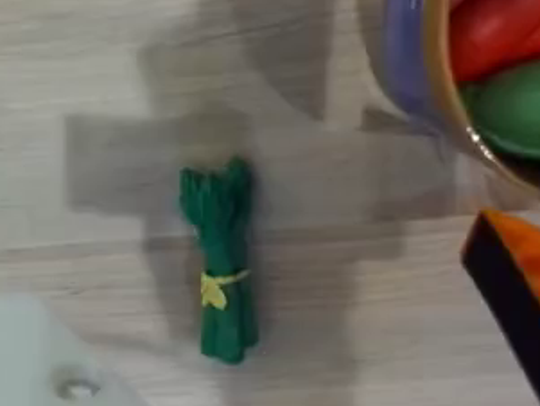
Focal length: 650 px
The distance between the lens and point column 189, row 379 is 33.2 centimeters.
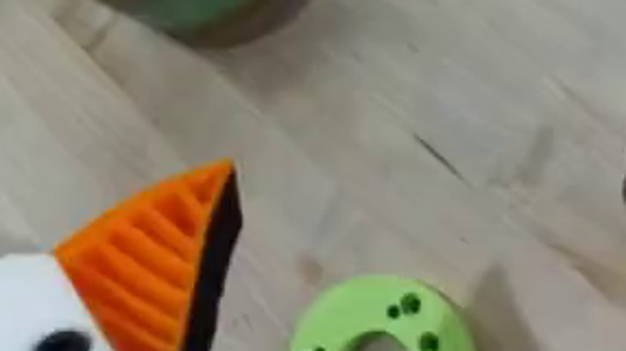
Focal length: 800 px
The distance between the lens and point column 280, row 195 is 42.5 centimeters.
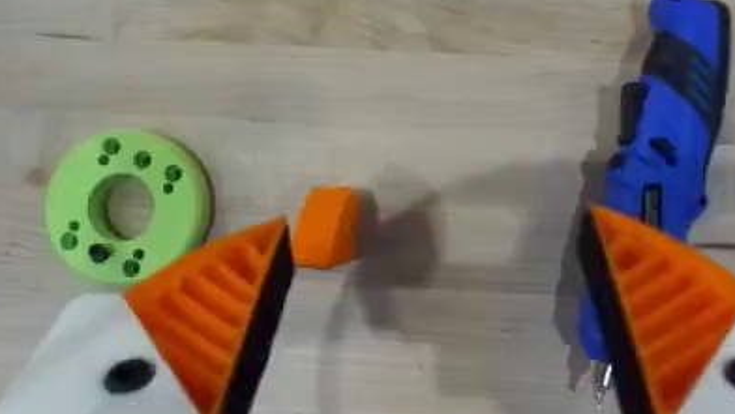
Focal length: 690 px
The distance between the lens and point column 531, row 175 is 39.0 centimeters.
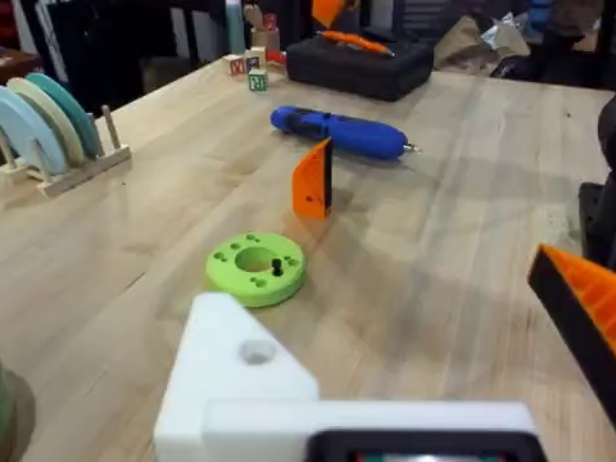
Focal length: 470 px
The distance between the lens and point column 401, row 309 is 39.5 centimeters.
